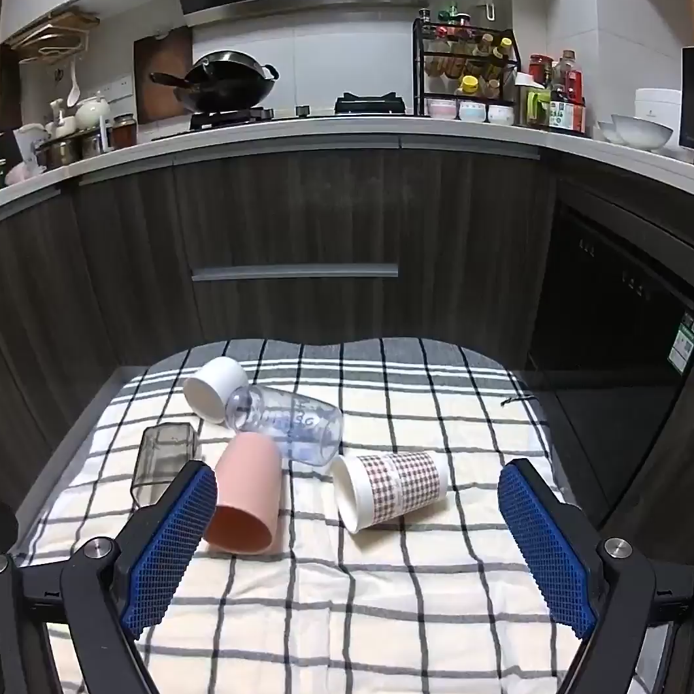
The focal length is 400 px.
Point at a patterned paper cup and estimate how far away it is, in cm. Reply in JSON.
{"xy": [378, 489], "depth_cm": 32.8}
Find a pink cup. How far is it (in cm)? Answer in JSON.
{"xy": [244, 524], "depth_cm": 34.2}
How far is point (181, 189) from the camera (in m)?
0.946
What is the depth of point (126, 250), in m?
1.041
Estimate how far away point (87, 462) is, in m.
0.411
